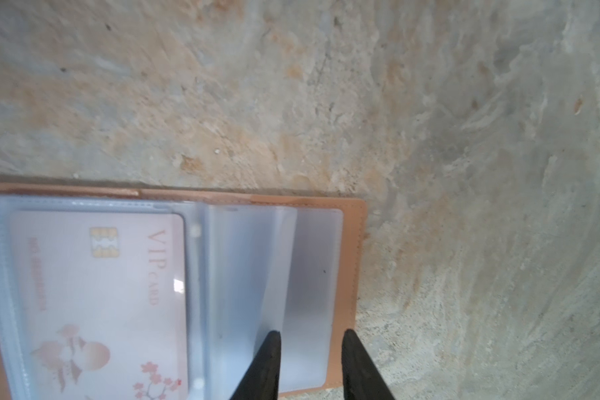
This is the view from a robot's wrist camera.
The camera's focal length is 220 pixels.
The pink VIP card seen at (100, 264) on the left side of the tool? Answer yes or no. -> Yes.
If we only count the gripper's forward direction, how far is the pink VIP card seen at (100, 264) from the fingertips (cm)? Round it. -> 1 cm.
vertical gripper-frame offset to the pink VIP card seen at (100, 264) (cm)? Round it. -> Up: 3 cm.
